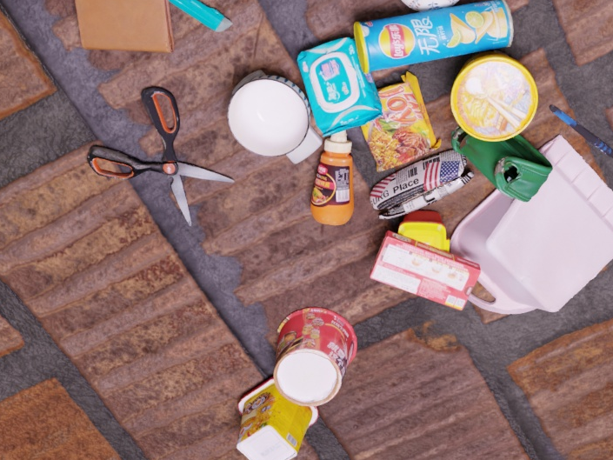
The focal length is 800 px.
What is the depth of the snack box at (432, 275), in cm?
119.8
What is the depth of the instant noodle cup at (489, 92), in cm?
113.1
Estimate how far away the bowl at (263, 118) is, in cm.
115.0
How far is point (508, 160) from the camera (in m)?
1.12
